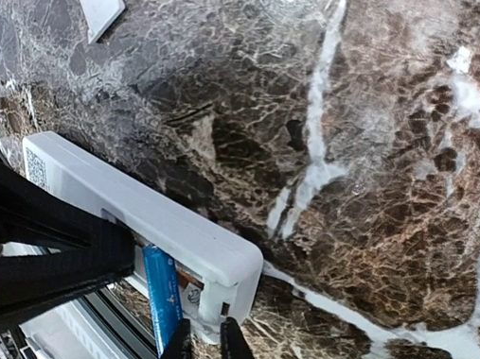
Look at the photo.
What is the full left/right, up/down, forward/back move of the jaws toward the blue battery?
1.4 cm to the left / 0.6 cm up / 0.9 cm forward

